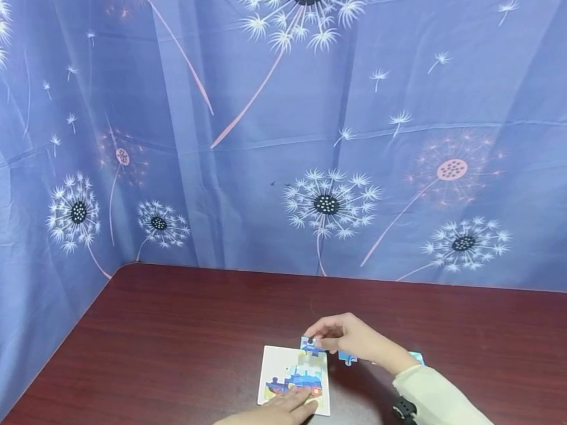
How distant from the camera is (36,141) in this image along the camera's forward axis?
43.7 centimetres

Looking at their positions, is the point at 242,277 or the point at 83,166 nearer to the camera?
the point at 83,166

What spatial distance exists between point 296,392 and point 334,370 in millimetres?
83

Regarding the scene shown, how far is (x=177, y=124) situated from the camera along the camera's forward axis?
0.535m

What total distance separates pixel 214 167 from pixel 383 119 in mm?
298

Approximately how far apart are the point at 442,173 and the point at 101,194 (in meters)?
0.671

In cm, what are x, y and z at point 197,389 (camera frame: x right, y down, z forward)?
(-14.1, 32.8, 50.1)

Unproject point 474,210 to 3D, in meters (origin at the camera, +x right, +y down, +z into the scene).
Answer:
(0.329, -0.004, 0.623)

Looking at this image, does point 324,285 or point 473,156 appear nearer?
point 473,156

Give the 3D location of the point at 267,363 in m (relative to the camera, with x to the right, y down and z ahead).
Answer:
(-0.029, 0.295, 0.550)

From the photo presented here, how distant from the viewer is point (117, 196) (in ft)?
2.249

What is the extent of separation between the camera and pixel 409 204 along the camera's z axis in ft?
2.054

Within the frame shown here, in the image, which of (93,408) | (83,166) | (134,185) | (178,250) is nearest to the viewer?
(93,408)

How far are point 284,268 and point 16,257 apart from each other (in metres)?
0.534

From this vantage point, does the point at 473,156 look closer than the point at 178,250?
Yes

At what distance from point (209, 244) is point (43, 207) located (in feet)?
1.152

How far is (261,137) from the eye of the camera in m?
0.547

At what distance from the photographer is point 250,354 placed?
1.846ft

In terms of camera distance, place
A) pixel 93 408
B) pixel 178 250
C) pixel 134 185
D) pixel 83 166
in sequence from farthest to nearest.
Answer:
pixel 178 250 → pixel 134 185 → pixel 83 166 → pixel 93 408

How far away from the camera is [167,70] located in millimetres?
483

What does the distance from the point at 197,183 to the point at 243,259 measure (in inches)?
9.69

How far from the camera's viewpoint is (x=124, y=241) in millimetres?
741

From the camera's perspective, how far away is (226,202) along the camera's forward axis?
634 mm
